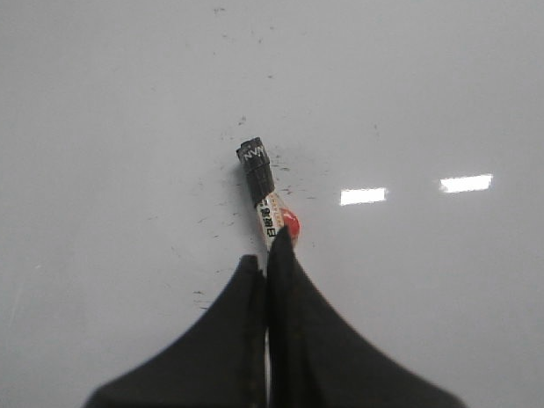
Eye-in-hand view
Input: Out of pixel (250,10) and the marker at (264,193), which one is the farther away?
Output: pixel (250,10)
Input: how about the whiteboard at (428,82), is it farther than 5.8in from the camera
Write 1 for yes and 0 for no.
Output: 1
Input: Of the two, pixel (222,370) and pixel (303,116), which one is farther back?
Output: pixel (303,116)
Input: At what distance from the camera does pixel (123,355) appear (inches)? Digits only.
Output: 13.3
Input: Tell me if pixel (134,54) is nearer to the camera than 20in. Write 1 for yes and 0 for no.
Output: 1
